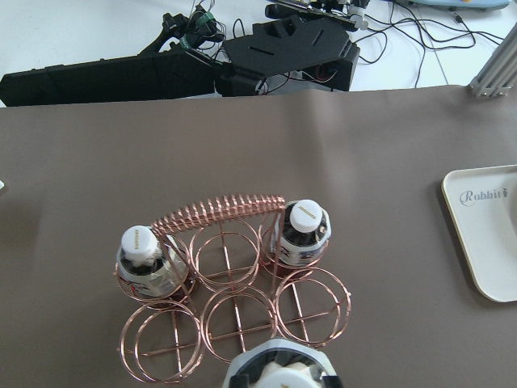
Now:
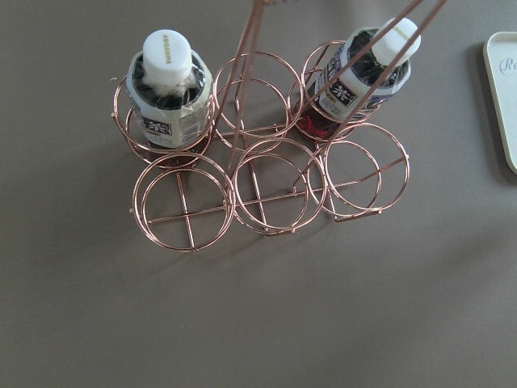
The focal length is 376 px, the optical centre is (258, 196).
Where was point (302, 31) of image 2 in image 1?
[279, 185]
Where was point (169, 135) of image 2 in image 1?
[148, 289]
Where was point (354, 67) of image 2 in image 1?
[283, 233]
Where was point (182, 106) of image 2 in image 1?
[151, 272]
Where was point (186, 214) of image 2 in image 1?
[177, 347]
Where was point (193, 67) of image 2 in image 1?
[160, 245]
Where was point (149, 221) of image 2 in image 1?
[144, 355]
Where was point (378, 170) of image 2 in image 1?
[337, 303]
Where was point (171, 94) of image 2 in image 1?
[143, 264]
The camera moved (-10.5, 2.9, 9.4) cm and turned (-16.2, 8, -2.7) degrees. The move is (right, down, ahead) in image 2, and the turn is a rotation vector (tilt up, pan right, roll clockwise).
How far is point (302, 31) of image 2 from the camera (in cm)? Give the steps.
Same point in image 1: (279, 185)
Lens distortion: small
Without the rotation = (279, 185) rotated by (16.2, -8, 2.7) degrees = (229, 74)
Shift in x = 229 − 302 = -73 px
Pixels from centre = 229 − 258 = -29 px
Depth = (focal length × move right − pixels from centre × move ahead) ÷ shift = (376 × (-10.5) − (-29) × 9.4) ÷ (-73) = (-3948 − (-272.6)) ÷ (-73) = -3675.4 ÷ (-73) = 50.3 cm
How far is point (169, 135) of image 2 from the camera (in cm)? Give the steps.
Same point in image 1: (148, 289)
Lens distortion: small
Without the rotation = (148, 289) rotated by (16.2, -8, 2.7) degrees = (90, 176)
Shift in x = 90 − 169 = -79 px
Pixels from centre = 90 − 258 = -168 px
Depth = (focal length × move right − pixels from centre × move ahead) ÷ shift = (376 × (-10.5) − (-168) × 9.4) ÷ (-79) = (-3948 − (-1579.2)) ÷ (-79) = -2368.8 ÷ (-79) = 30.0 cm
